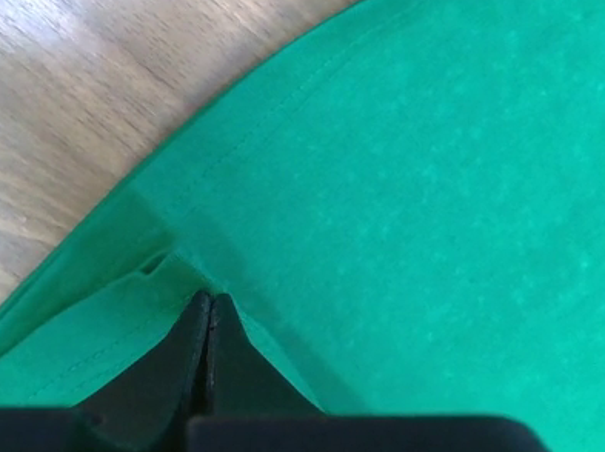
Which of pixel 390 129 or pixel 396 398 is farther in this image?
pixel 396 398

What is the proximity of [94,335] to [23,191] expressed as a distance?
0.151 feet

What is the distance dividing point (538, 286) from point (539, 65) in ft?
0.242

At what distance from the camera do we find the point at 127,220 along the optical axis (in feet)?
0.538

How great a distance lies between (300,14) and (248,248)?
0.068 meters

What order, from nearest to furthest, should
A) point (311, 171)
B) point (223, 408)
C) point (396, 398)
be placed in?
point (223, 408) < point (311, 171) < point (396, 398)

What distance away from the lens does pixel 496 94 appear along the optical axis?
7.56 inches

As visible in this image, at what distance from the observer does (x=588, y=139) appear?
0.677 ft

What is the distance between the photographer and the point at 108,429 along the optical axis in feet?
0.226

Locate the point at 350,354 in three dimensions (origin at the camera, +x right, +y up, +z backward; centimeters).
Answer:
(1.5, -4.2, -19.9)

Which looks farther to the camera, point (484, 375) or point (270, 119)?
point (484, 375)

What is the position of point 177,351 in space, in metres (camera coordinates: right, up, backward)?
(-0.022, -0.022, -0.103)

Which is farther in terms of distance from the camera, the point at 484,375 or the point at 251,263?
the point at 484,375

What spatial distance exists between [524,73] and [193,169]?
10.6 centimetres

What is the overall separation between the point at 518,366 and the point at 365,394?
5.8 cm

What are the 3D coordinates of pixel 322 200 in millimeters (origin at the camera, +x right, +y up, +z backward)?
(6, 8, -182)

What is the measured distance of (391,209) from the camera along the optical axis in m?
0.190

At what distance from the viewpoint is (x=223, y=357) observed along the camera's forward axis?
0.100 metres

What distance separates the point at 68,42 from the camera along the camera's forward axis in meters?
0.150

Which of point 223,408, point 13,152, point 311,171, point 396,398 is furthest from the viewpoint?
point 396,398

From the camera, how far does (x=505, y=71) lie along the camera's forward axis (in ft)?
0.626

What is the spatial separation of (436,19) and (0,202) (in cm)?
13.3

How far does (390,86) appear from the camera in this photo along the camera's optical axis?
0.180m
